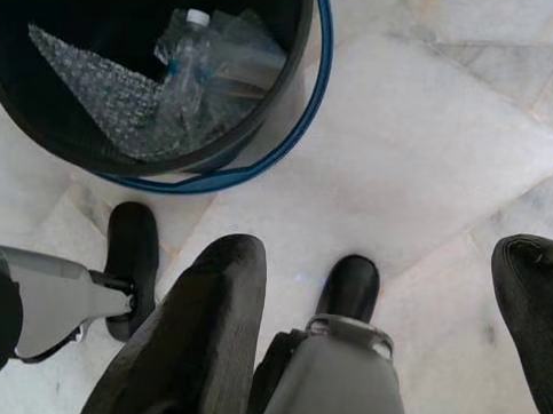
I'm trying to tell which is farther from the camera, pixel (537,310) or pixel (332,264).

It would be pixel (332,264).

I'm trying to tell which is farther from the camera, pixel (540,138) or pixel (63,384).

It would be pixel (63,384).

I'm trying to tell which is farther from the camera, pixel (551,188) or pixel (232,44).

It would be pixel (551,188).

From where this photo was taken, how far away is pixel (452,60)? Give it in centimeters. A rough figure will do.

60 centimeters from the camera.

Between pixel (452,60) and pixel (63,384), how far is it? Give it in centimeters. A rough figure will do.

Around 71 centimeters, point to point.

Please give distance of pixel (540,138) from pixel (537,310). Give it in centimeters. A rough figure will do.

About 60 centimeters apart.

